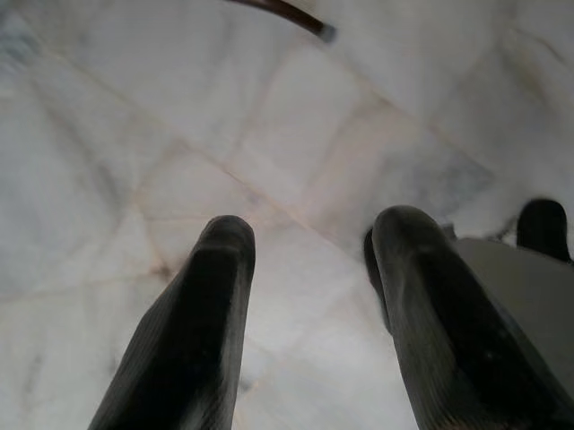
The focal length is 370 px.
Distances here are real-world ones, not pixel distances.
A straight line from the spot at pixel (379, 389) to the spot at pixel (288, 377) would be 16.2 centimeters long.
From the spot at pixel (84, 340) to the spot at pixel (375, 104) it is 69.3 centimeters.
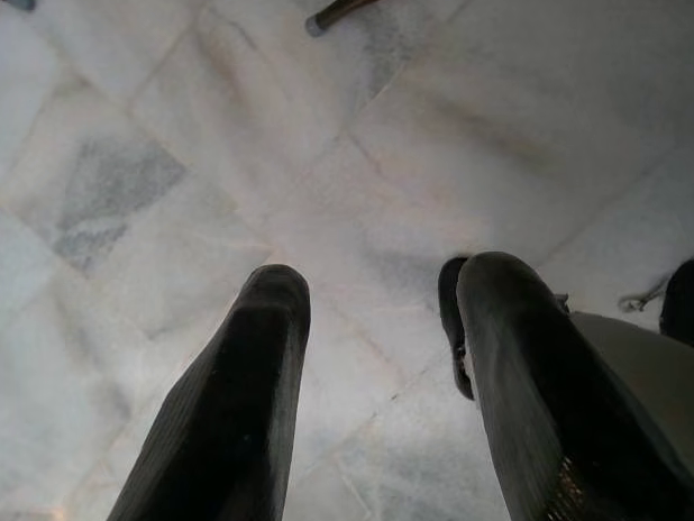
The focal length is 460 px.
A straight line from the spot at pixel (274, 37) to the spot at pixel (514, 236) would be 44.0 centimeters long.
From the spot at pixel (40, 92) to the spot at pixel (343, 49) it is 48.5 centimeters.
